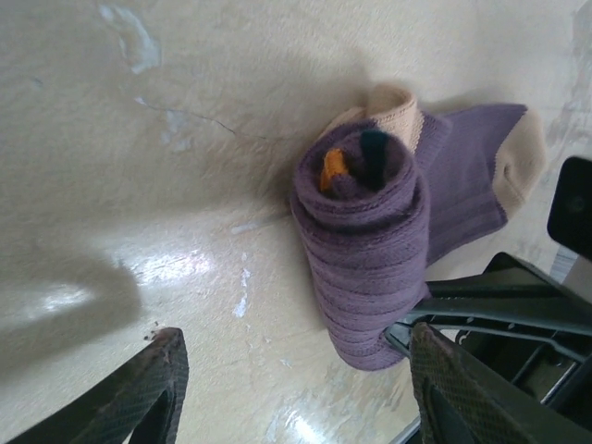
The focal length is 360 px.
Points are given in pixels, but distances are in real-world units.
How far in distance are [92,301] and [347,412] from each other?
6.92 inches

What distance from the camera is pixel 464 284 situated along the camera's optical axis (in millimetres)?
158

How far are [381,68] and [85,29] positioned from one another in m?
0.103

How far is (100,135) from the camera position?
0.083 meters

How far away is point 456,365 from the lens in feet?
0.226

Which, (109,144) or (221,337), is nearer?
(109,144)

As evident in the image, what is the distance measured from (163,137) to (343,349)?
107 mm

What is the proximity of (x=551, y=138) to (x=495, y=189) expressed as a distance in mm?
148

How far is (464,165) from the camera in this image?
0.637 feet

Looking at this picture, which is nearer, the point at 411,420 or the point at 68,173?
the point at 68,173

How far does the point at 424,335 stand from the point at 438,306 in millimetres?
63

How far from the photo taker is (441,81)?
6.73 inches

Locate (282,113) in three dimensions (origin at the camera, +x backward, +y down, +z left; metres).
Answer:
(-0.115, -0.034, 0.003)

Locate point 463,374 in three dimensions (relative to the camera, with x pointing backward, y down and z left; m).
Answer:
(-0.066, 0.028, -0.032)

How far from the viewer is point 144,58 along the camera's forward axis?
84 millimetres

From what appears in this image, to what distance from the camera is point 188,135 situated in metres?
0.097

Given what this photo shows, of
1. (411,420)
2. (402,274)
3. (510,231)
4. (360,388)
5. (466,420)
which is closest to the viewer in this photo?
(466,420)

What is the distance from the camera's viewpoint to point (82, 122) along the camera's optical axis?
0.261ft

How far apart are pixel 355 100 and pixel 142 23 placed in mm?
79

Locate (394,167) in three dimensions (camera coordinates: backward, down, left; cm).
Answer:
(-10.8, -1.5, -3.1)

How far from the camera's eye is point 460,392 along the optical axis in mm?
67

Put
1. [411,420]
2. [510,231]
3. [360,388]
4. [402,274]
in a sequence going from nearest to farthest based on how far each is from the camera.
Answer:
[402,274]
[360,388]
[411,420]
[510,231]

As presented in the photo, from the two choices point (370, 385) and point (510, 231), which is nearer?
point (370, 385)
